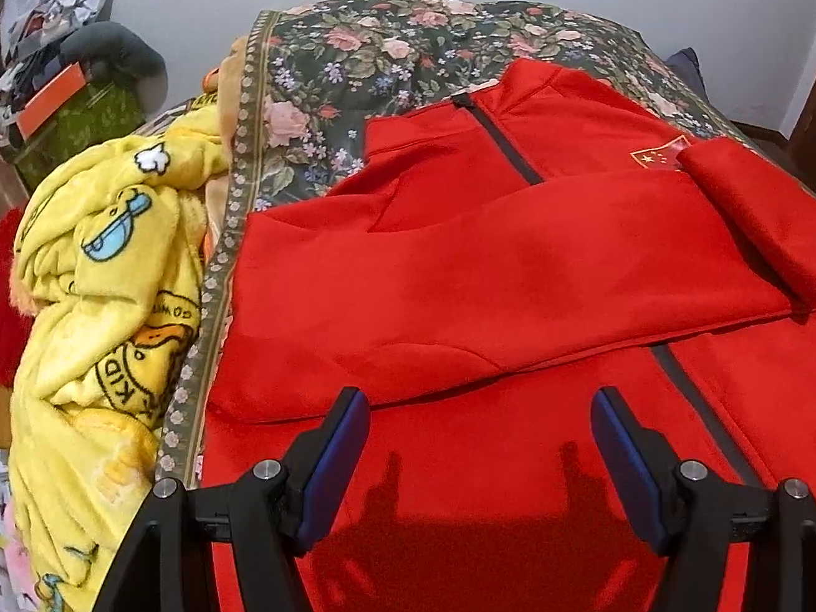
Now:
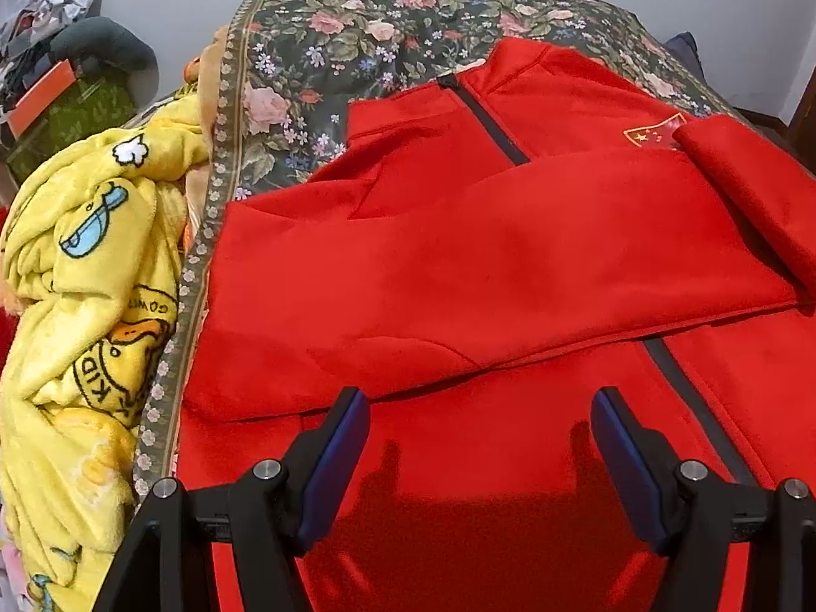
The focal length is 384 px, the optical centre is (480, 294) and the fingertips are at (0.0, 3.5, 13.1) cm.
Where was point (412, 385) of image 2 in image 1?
[438, 388]
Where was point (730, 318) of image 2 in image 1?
[729, 326]
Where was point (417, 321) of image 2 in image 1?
[440, 329]
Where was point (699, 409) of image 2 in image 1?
[703, 412]
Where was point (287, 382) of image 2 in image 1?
[312, 386]
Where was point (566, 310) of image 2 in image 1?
[580, 318]
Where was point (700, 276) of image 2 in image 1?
[702, 287]
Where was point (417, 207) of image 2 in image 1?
[436, 222]
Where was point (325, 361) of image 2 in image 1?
[352, 366]
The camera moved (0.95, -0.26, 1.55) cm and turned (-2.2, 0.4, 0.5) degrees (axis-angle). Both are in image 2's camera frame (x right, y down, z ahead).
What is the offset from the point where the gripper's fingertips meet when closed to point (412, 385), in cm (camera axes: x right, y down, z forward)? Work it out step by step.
Same point in image 1: (438, 388)
Lens distortion: small
With the camera's turn undone = (438, 388) rotated by (2.2, -0.4, -0.5) degrees = (436, 373)
Shift in x = 436 - 412 = 24 px
Pixels from centre = 436 - 480 = -44 px
Depth = (focal length * move right - pixels from centre * move ahead) / shift = (384 * 0.95 - (-44) * 1.55) / 24 = (364.8 - (-68.2)) / 24 = 433 / 24 = 18.0 cm
Right of the camera ~ -3.3 cm
Down from the camera ~ 4.4 cm
From the fingertips = (right, down, depth) - fingertips = (-3.3, 4.4, 18.0) - (0.0, 3.5, 13.1) = (-3.3, 0.9, 4.9) cm
Is that point where the fingertips would close? no
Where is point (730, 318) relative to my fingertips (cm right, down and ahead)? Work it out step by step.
Same point in image 1: (729, 326)
Lens distortion: too large to triangulate
Estimated depth ~ 16.9 cm
Right of the camera ~ 13.0 cm
Down from the camera ~ 1.3 cm
From the fingertips = (right, down, depth) - fingertips = (13.0, 1.3, 16.9) - (0.0, 3.5, 13.1) = (13.0, -2.2, 3.8) cm
Is that point where the fingertips would close? no
